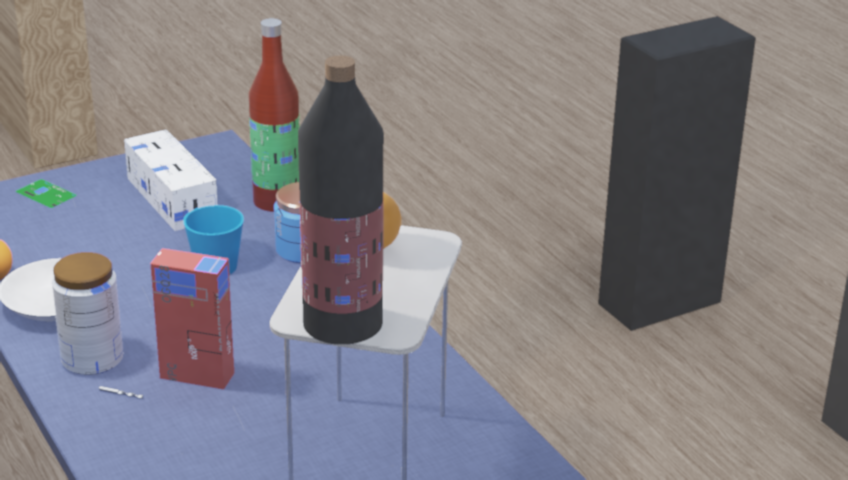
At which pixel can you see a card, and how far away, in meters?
(46, 193), 2.507 meters

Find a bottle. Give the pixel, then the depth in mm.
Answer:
(341,211), 1619 mm

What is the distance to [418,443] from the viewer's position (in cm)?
197.2

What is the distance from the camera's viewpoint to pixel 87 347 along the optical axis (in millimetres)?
2057

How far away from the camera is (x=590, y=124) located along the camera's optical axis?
13.795ft

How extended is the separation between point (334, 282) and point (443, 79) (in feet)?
9.252

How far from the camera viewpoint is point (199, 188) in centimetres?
240.1

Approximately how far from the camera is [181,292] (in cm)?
200.1

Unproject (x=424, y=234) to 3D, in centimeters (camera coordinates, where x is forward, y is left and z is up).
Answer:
(190.8, -0.1, 0.7)

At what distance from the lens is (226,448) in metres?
1.957

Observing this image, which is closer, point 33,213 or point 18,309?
point 18,309

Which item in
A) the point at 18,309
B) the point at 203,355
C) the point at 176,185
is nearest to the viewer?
the point at 203,355

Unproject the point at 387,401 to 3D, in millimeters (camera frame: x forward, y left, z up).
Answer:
(2046, 47, -208)

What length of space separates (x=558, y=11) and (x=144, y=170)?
2625 mm

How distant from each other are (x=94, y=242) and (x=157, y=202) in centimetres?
12.5

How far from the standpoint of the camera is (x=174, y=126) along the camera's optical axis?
13.627 feet

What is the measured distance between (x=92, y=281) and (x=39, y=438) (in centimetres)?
108.4

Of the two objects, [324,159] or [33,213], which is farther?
[33,213]

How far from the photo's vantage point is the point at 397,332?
1.724 meters
